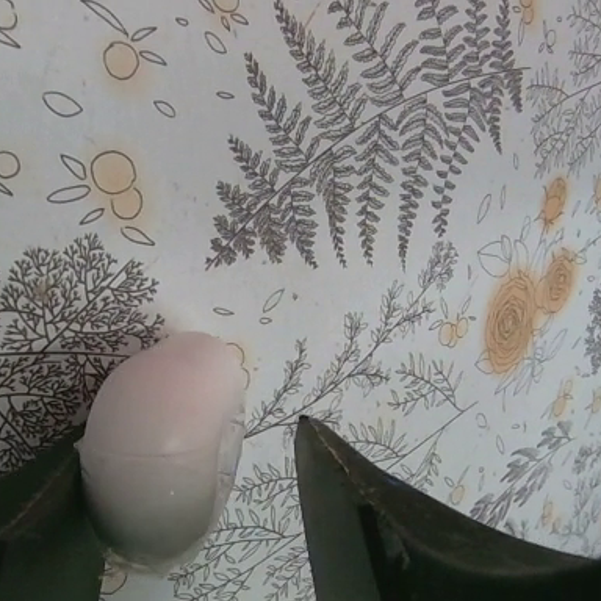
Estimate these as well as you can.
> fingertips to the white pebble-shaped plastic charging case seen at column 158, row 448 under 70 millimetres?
Yep
